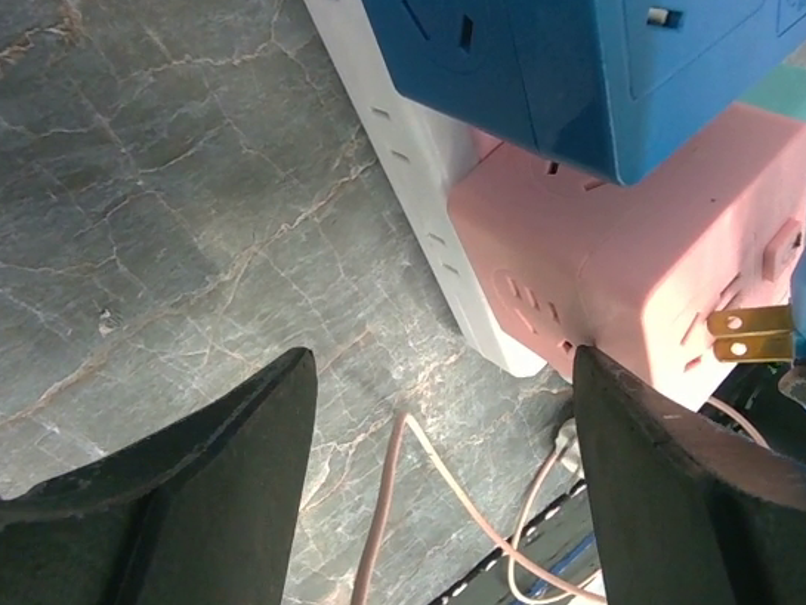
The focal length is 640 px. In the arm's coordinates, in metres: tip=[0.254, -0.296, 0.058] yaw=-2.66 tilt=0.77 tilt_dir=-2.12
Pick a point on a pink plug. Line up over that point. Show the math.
Pink plug: pixel (608, 264)
Where the gripper would land: (331, 282)
Error right in the picture ≈ 0.017 m
Error up in the picture ≈ 0.031 m
Picture right, in the arm's axes = (cos(yaw), sin(yaw)) = (cos(-2.66), sin(-2.66)) = (-0.886, -0.463)
Picture up, in the arm's axes = (-sin(yaw), cos(yaw)) = (0.463, -0.886)
Move = error right · picture right + error up · picture up = 0.017 · (-0.886, -0.463) + 0.031 · (0.463, -0.886) = (-0.001, -0.035) m
New position = tip + move = (0.254, -0.296) + (-0.001, -0.035) = (0.253, -0.331) m
Length of the move = √((-0.001)² + (-0.035)²) = 0.035 m
Lined up before the move (within 0.02 m)? 0.035 ≥ 0.02, so no
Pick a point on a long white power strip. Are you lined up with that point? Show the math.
Long white power strip: pixel (425, 147)
Where the gripper would land: (331, 282)
Error right in the picture ≈ 0.012 m
Error up in the picture ≈ 0.044 m
Picture right, in the arm's axes = (cos(yaw), sin(yaw)) = (cos(-2.66), sin(-2.66)) = (-0.886, -0.463)
Picture up, in the arm's axes = (-sin(yaw), cos(yaw)) = (0.463, -0.886)
Move = error right · picture right + error up · picture up = 0.012 · (-0.886, -0.463) + 0.044 · (0.463, -0.886) = (0.010, -0.045) m
New position = tip + move = (0.254, -0.296) + (0.010, -0.045) = (0.264, -0.341) m
Length of the move = √(0.010² + (-0.045)²) = 0.046 m
Lined up (within 0.02 m)? 0.046 ≥ 0.02, so no
